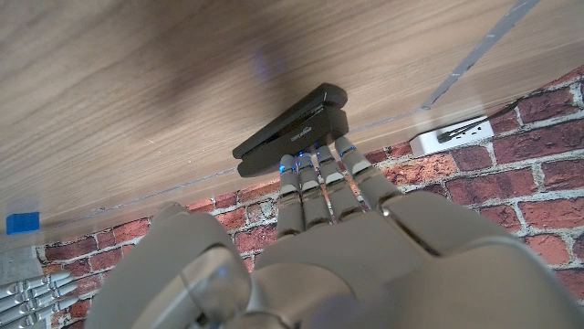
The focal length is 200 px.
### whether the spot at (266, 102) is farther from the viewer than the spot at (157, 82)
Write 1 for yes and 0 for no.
1

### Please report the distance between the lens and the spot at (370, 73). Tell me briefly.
Somewhere near 16.0 centimetres.

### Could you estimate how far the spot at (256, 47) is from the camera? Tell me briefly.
11.2 centimetres, roughly.

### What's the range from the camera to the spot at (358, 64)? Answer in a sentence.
I'd say 14.6 centimetres.

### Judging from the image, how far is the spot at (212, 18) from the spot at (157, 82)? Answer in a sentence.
It's about 5.4 centimetres.

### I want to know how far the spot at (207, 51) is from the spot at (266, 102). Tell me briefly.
Roughly 6.3 centimetres in a straight line.

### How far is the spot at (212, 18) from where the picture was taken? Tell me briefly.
Somewhere near 9.2 centimetres.

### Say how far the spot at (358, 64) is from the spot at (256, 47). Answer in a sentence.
It's about 7.7 centimetres.

